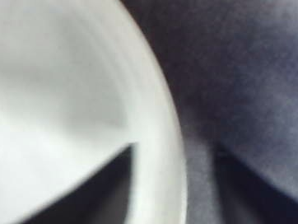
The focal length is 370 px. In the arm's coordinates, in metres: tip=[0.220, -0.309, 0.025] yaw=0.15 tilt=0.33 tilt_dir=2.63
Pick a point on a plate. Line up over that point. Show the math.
Plate: at (12, 96)
Where the gripper would land: (174, 155)
Offset right in the picture ≈ -0.061 m
Offset up in the picture ≈ 0.019 m
Picture right, in the arm's axes = (cos(yaw), sin(yaw)) = (cos(0.15), sin(0.15)) = (0.989, 0.149)
Picture up, in the arm's axes = (-sin(yaw), cos(yaw)) = (-0.149, 0.989)
Move = offset right × picture right + offset up × picture up = -0.061 × (0.989, 0.149) + 0.019 × (-0.149, 0.989) = (-0.063, 0.010) m
Target = tip + move = (0.220, -0.309) + (-0.063, 0.010) = (0.157, -0.299) m
Length of the move = √((-0.063)² + 0.010²) = 0.064 m
Lined up before the move (within 0.02 m)? 0.064 ≥ 0.02, so no
